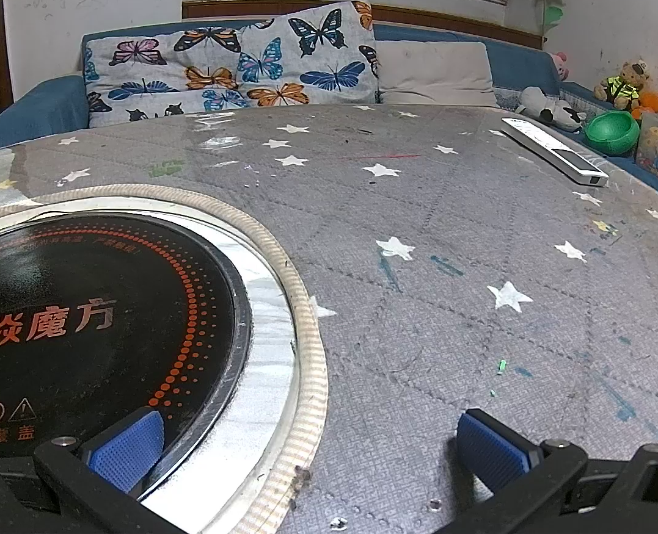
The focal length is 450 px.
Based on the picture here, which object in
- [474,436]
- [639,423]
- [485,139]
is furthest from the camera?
[485,139]

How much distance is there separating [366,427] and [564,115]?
2179 millimetres

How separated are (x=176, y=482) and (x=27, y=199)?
0.901 feet

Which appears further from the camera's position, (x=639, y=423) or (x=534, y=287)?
(x=534, y=287)

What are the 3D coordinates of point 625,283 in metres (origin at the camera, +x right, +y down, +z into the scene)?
(0.190, 0.007, 0.245)

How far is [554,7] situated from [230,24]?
1.910 m

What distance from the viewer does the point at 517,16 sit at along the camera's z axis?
2.487 meters

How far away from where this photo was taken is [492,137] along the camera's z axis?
18.82 inches

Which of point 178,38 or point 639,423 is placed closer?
point 639,423

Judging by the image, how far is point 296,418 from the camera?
154 millimetres

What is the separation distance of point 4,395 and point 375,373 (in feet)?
0.512

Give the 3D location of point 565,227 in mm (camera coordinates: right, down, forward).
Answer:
(175, -32, 302)

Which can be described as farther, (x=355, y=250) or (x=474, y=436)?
(x=355, y=250)

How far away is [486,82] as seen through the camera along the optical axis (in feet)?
6.282

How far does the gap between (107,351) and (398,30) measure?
204.5cm

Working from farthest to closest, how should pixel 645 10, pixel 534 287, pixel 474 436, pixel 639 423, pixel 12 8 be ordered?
pixel 645 10 → pixel 12 8 → pixel 534 287 → pixel 639 423 → pixel 474 436

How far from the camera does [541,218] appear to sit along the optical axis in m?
0.309

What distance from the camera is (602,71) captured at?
76.72 inches

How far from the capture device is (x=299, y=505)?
12.5 cm

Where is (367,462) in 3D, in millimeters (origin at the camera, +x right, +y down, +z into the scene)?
(13, 64, 139)

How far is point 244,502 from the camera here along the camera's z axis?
0.125 metres

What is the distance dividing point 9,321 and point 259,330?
5.10 inches

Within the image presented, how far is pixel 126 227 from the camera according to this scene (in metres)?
0.263
